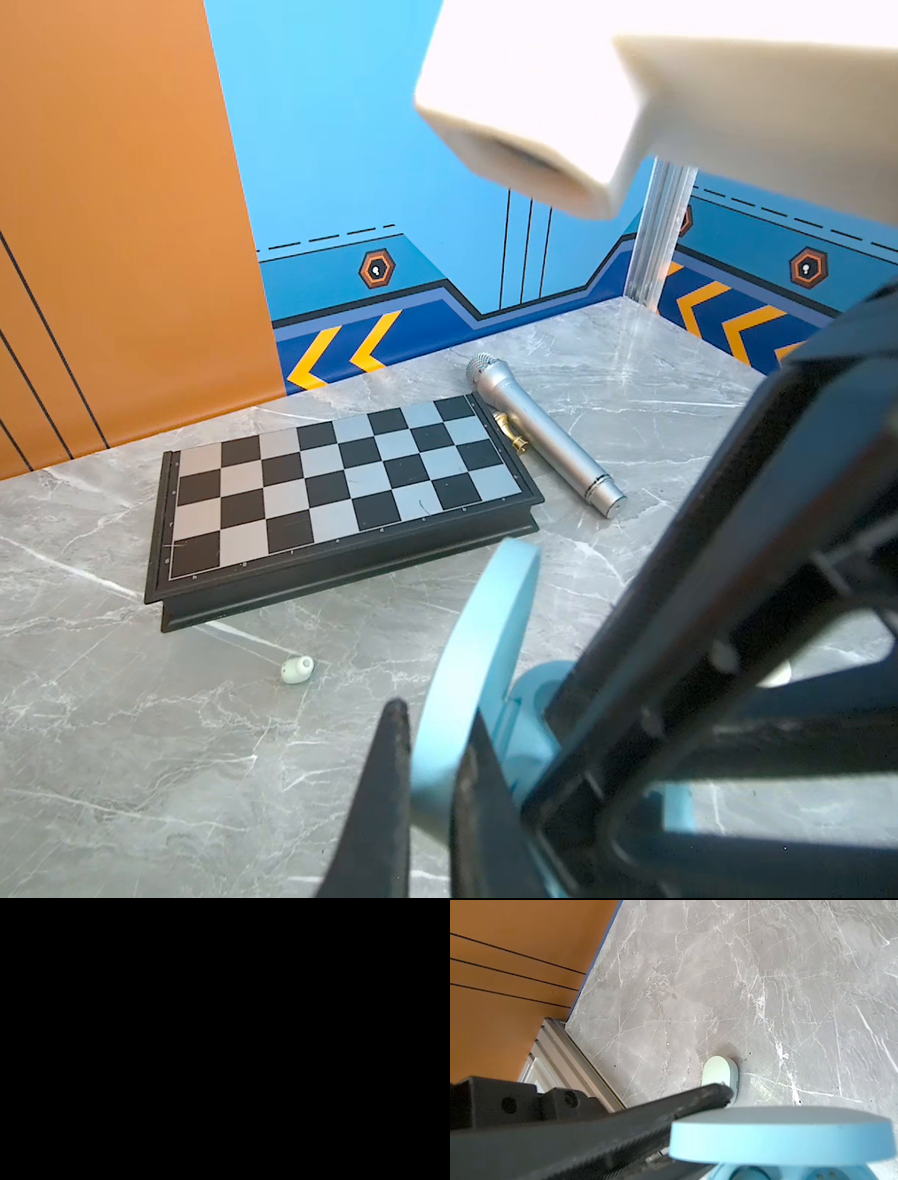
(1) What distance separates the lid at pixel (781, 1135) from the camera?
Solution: about 6.9 centimeters
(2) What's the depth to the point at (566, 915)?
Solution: about 61.3 centimeters
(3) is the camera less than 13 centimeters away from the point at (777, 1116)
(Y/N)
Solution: Y
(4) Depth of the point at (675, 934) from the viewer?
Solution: about 48.6 centimeters
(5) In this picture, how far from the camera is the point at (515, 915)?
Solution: about 57.3 centimeters
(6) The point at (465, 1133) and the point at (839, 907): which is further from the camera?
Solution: the point at (839, 907)
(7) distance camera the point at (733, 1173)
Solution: about 9.8 centimeters
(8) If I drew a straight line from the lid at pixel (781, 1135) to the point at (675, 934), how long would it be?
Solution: about 45.0 centimeters
